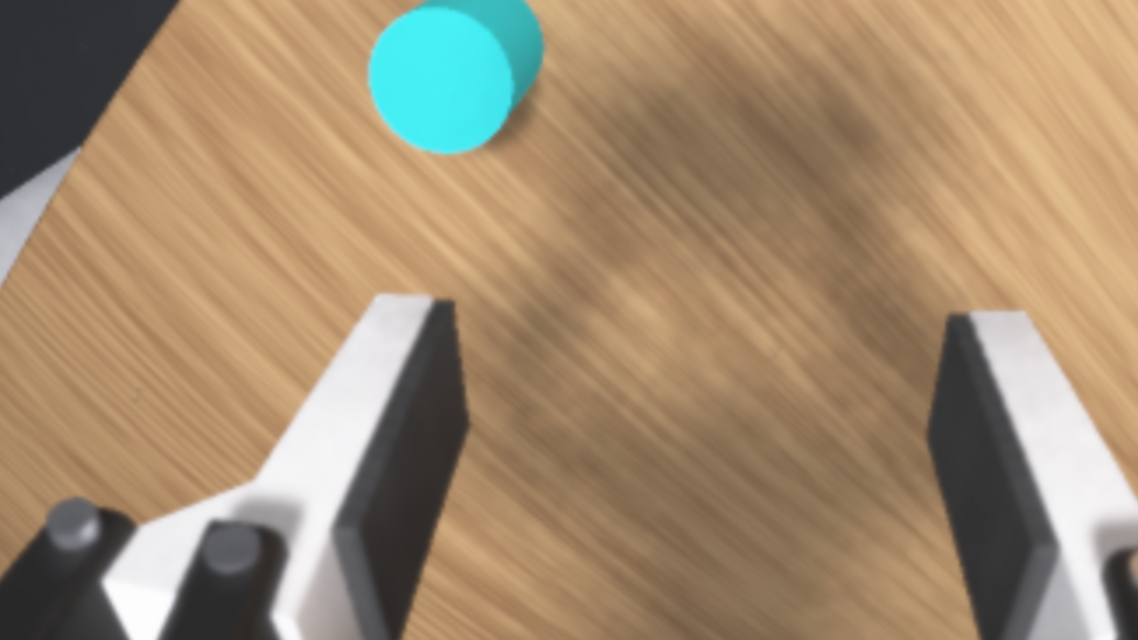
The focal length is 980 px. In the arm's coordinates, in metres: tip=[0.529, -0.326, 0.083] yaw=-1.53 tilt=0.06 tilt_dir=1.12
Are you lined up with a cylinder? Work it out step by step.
Cylinder: pixel (456, 64)
Going straight down, the gripper lands at: (738, 32)
Error right in the picture ≈ -0.063 m
Error up in the picture ≈ 0.000 m
Picture right, in the arm's axes = (cos(yaw), sin(yaw)) = (cos(-1.53), sin(-1.53)) = (0.041, -0.999)
Picture up, in the arm's axes = (-sin(yaw), cos(yaw)) = (0.999, 0.041)
Move = error right × picture right + error up × picture up = -0.063 × (0.041, -0.999) + 0.000 × (0.999, 0.041) = (-0.003, 0.063) m
New position = tip + move = (0.529, -0.326) + (-0.003, 0.063) = (0.526, -0.263) m
Distance to move = √((-0.003)² + 0.063²) = 0.063 m
Lined up (within 0.02 m)? 0.063 ≥ 0.02, so no
